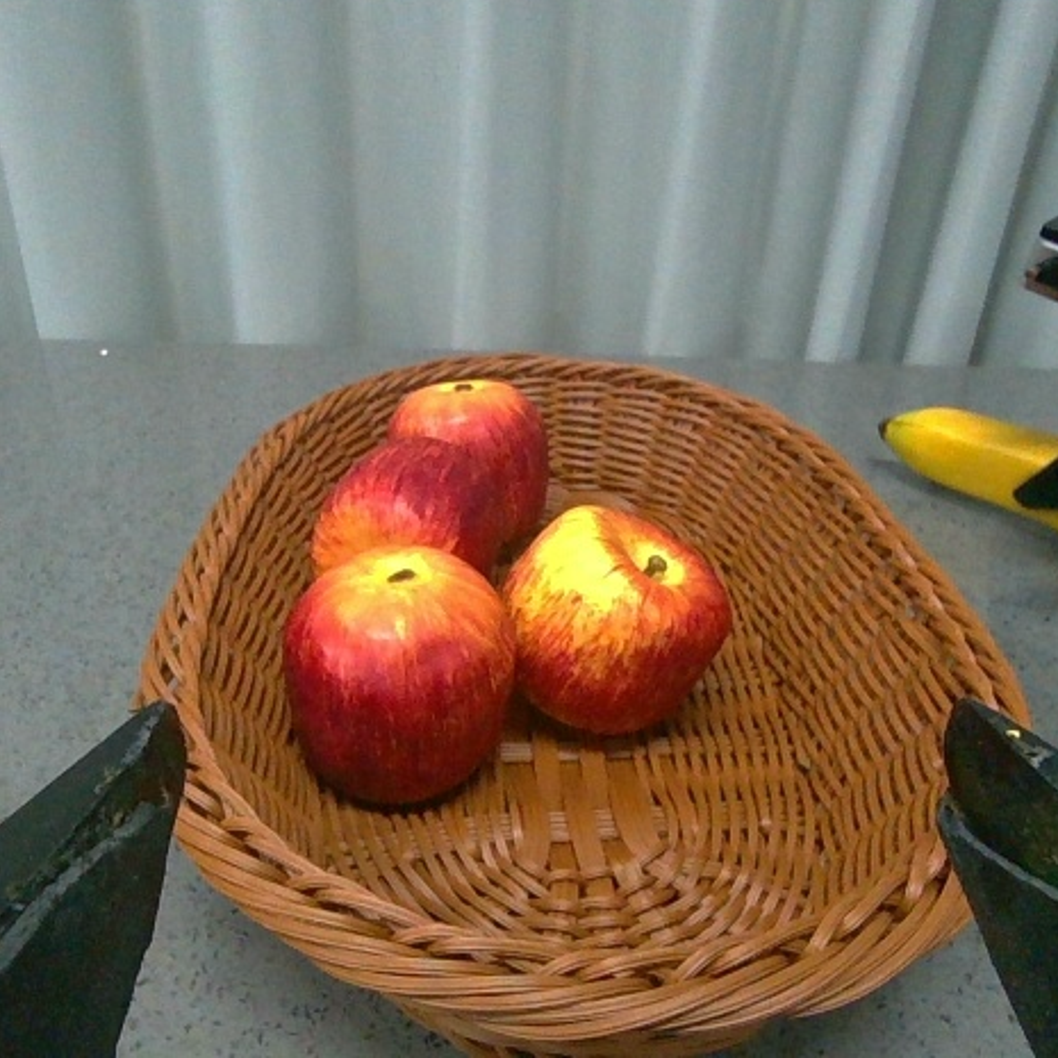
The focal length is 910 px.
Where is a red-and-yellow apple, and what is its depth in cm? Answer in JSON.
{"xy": [401, 638], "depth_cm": 23.8}
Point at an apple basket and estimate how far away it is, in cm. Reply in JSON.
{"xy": [692, 881], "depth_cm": 24.2}
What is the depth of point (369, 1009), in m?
0.219
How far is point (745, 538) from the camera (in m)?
0.372
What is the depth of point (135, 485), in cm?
46.4
